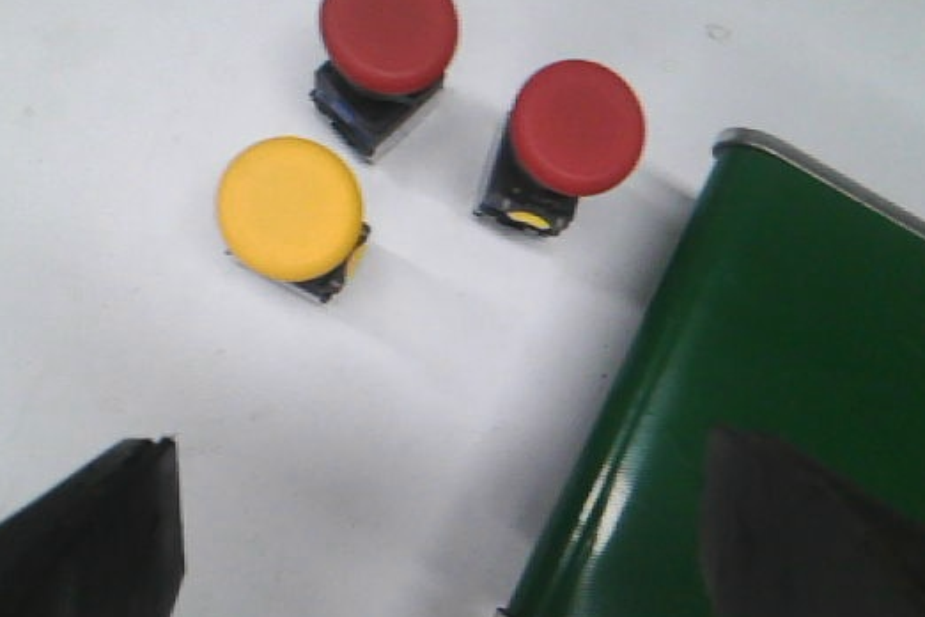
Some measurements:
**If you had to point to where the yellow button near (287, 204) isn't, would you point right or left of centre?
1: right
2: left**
1: right

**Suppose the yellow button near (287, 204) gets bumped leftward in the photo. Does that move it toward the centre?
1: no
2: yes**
1: no

